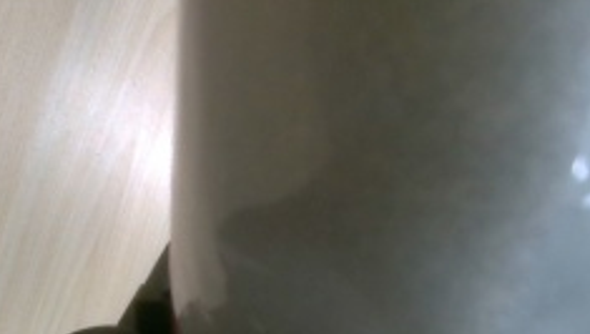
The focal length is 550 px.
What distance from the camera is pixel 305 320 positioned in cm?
6.5

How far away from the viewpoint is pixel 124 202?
0.885ft

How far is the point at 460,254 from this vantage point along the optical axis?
6.2cm

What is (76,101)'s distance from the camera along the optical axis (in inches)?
8.70

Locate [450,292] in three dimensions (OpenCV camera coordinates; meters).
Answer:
(0.018, 0.015, 0.063)

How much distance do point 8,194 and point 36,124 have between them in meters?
0.027

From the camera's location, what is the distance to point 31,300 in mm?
219

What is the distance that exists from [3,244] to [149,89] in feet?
0.339

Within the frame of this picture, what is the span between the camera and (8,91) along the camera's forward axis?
0.614ft

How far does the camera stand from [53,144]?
0.700 ft

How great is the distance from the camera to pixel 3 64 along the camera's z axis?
0.599 ft

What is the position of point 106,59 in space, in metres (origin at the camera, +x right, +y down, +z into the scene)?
(-0.078, -0.045, 0.232)

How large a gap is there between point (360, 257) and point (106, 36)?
7.74 inches

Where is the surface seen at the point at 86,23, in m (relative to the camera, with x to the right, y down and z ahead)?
(-0.081, -0.055, 0.217)

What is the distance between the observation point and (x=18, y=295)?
21.1cm
